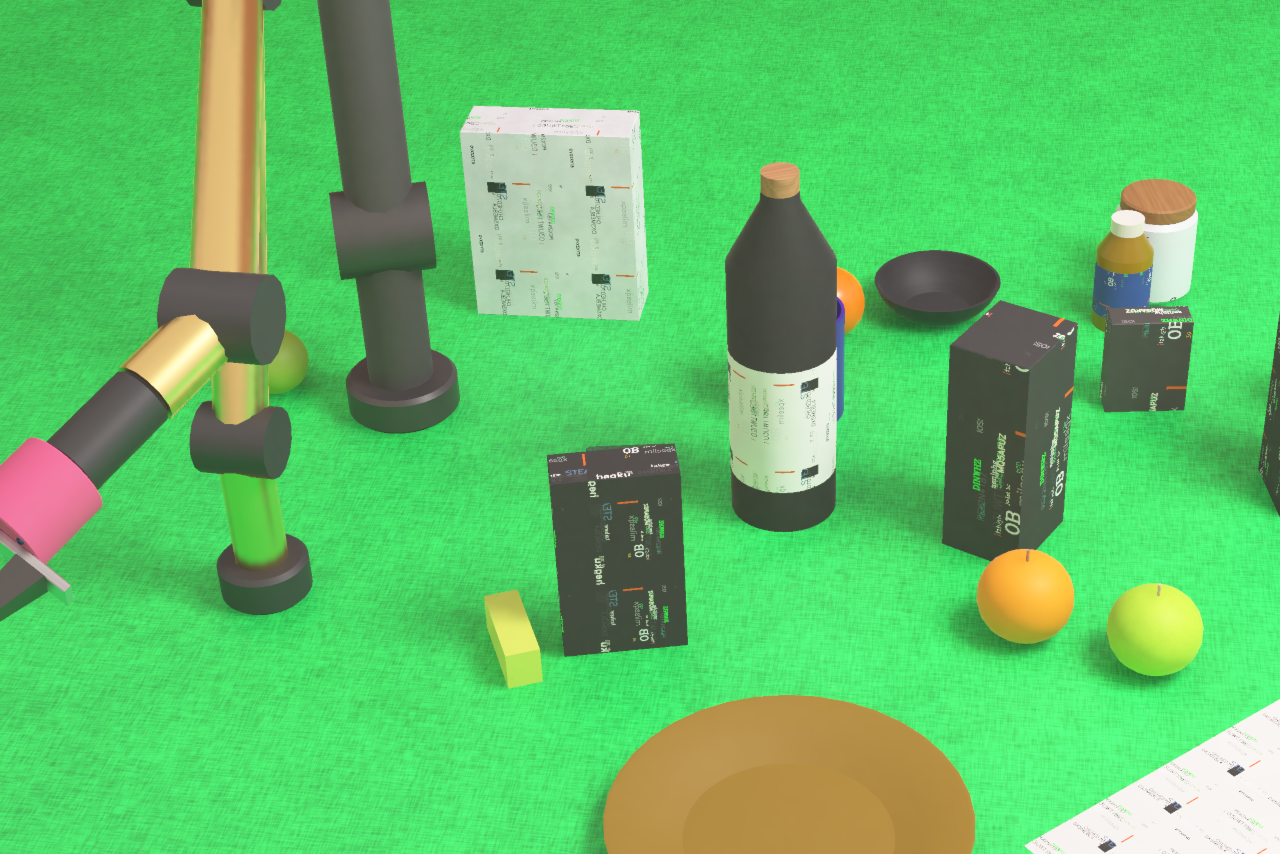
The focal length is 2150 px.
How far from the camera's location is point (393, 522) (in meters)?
1.822

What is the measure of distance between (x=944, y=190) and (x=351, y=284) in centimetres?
63.2

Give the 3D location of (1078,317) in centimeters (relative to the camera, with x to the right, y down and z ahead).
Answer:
(41.8, -10.4, 205.0)

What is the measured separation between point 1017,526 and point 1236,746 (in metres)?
0.254

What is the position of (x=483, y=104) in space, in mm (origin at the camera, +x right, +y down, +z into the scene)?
(-183, -376, 2512)

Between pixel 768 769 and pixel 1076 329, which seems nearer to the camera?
pixel 768 769

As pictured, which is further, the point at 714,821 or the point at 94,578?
the point at 94,578

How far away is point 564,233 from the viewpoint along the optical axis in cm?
204.1

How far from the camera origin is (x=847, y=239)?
2199 mm

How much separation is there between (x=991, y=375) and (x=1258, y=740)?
0.333 metres

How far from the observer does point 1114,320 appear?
1.866m

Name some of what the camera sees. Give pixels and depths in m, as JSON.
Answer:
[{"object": "bowl", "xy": [937, 286], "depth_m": 2.096}, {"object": "jar", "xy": [1166, 233], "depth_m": 2.014}]

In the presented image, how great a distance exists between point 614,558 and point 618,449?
0.082 m

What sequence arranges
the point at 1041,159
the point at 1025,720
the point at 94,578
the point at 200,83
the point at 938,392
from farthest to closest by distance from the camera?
the point at 1041,159
the point at 938,392
the point at 94,578
the point at 1025,720
the point at 200,83

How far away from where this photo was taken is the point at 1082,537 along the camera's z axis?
1760 mm

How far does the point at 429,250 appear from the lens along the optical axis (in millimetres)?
1851

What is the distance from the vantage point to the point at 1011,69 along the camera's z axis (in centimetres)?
252.5

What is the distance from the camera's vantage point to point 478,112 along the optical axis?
2.032 meters
